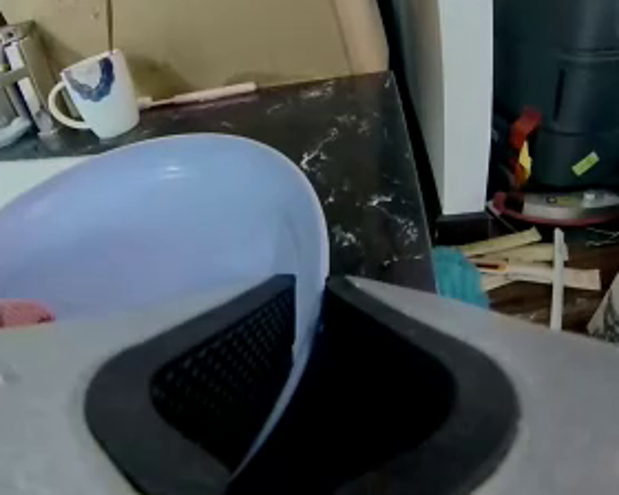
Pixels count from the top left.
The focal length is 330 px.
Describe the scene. A gripper with black fingers holds the rim of a large, pale blue dish by a dark, marbled counter. A white mug with a blue design stands at the back of the counter. To the right, various items lie on the floor near a large dark container.
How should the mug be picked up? Grip it gently by its handle or around its body, keeping it upright in case there's something in it.
What's the z-distance of the plate at column 133, row 217 from the camera? Reply in plain English. Its depth is about 21.0 centimeters.
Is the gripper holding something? Yes, the rim of a dish.
